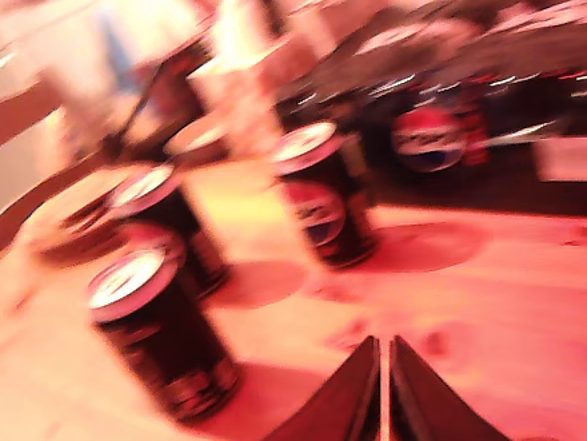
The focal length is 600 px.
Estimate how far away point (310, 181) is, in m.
0.48
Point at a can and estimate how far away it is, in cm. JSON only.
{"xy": [142, 301], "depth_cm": 37.9}
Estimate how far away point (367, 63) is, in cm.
59.0
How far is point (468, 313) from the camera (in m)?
0.43
